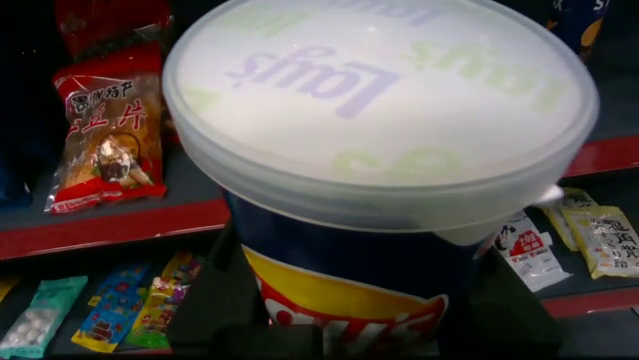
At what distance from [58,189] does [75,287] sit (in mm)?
563

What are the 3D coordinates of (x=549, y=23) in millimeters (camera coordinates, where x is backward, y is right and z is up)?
(-491, 345, 247)

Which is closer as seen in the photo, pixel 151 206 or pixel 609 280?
pixel 151 206

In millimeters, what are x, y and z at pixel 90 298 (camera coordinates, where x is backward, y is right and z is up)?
(-856, -616, -296)

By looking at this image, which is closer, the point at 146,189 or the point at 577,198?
the point at 146,189

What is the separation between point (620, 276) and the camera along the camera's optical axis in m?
0.680

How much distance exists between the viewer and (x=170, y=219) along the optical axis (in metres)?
0.437

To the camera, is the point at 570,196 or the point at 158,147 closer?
the point at 158,147

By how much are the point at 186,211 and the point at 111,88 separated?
0.819 ft

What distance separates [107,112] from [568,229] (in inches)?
38.07

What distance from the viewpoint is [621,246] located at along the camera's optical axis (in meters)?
0.715

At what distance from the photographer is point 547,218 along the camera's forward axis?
31.65 inches

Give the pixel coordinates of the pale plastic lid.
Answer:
(389,110)

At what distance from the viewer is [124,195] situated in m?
0.460

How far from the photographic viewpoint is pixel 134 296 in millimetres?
814

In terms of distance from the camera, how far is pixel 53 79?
20.88 inches

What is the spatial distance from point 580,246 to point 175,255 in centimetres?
100.1

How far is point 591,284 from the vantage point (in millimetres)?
685
